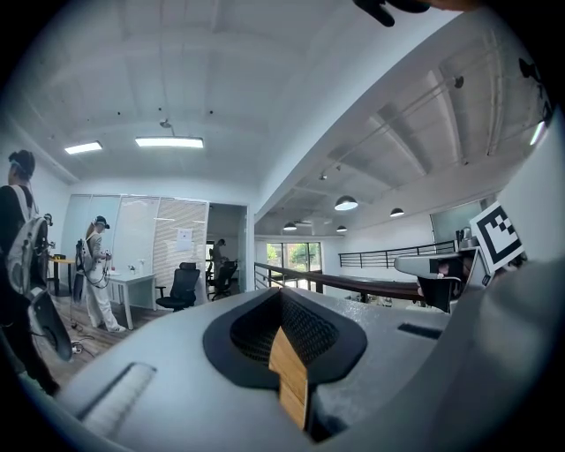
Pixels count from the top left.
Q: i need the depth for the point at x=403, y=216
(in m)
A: 4.487 m
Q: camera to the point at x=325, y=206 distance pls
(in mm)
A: 6193 mm
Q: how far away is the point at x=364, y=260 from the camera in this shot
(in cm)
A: 611.8 cm
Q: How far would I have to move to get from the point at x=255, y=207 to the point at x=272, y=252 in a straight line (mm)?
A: 3874 mm
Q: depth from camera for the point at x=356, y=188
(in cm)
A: 462.9 cm
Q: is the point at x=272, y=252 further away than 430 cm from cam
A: yes
